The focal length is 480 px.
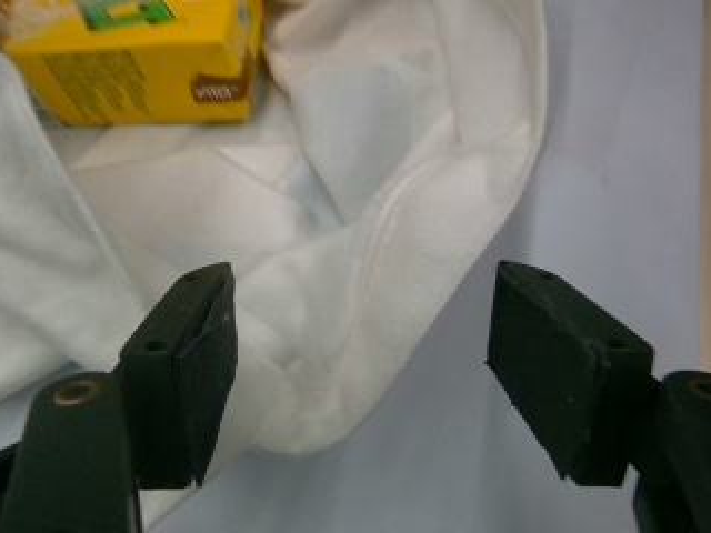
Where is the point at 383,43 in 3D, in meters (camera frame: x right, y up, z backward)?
(0.012, 0.098, -0.213)

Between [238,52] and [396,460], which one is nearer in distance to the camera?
[396,460]

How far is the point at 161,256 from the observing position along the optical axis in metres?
0.165

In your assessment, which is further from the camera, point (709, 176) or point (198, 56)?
point (709, 176)

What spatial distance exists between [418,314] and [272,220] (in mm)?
69

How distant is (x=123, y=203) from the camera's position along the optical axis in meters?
0.170

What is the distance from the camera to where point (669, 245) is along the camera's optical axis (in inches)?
7.70

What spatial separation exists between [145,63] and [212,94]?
0.089 feet

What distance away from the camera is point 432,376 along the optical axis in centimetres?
16.6

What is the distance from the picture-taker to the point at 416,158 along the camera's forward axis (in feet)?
0.609

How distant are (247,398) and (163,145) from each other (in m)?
0.131

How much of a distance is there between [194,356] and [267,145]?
0.453ft

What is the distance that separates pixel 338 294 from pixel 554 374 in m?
0.089

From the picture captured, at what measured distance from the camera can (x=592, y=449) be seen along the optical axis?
0.243 feet

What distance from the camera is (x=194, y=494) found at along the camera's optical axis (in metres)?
0.144

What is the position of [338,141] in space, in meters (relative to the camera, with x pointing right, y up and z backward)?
(-0.007, 0.047, -0.182)

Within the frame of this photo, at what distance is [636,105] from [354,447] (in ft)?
0.638

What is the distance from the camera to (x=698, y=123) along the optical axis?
22.3 centimetres

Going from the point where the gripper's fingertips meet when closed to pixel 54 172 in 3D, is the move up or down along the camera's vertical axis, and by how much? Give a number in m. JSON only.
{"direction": "up", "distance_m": 0.028}

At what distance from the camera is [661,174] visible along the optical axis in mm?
209

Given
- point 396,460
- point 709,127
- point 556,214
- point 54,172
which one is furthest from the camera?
point 709,127

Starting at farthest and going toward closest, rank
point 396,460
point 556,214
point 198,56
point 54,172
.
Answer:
point 556,214 > point 198,56 > point 396,460 > point 54,172

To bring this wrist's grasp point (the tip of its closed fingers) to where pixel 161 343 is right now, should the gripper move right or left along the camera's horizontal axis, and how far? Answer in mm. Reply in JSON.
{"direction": "left", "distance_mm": 29}

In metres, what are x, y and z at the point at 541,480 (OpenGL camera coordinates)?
(0.057, -0.067, -0.154)

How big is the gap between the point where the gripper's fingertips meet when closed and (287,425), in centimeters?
4.3

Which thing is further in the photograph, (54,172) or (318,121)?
(318,121)

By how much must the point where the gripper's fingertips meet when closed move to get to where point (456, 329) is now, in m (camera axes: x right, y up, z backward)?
(0.035, -0.015, -0.060)
